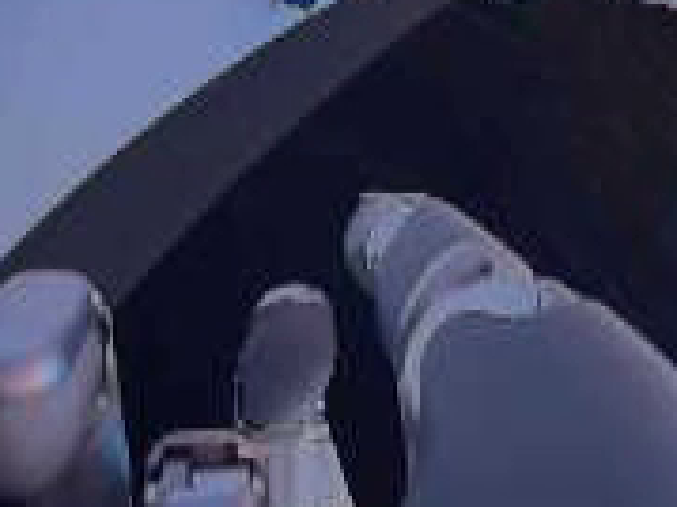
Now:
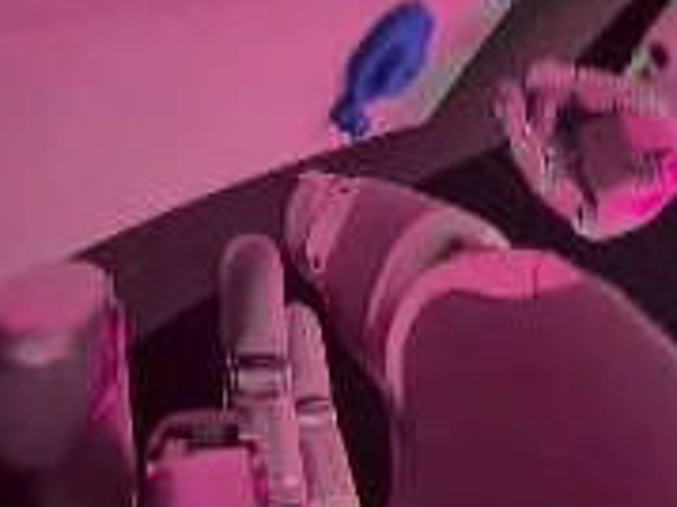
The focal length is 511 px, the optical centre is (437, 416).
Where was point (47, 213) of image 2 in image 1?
[7, 177]
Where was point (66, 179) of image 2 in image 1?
[17, 137]
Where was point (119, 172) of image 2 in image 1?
[69, 112]
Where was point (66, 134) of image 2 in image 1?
[4, 93]
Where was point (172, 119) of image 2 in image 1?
[109, 42]
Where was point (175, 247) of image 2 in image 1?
[150, 172]
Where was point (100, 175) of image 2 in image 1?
[51, 122]
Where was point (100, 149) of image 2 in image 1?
[43, 96]
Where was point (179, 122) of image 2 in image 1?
[118, 43]
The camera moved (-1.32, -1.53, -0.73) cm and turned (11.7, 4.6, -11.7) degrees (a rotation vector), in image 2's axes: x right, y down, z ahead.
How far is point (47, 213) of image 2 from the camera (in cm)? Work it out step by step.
In image 1: (7, 177)
Lens distortion: too large to triangulate
Depth: about 16.4 cm
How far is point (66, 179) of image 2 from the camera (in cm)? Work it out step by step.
In image 1: (17, 137)
Lens distortion: too large to triangulate
Depth: about 16.0 cm
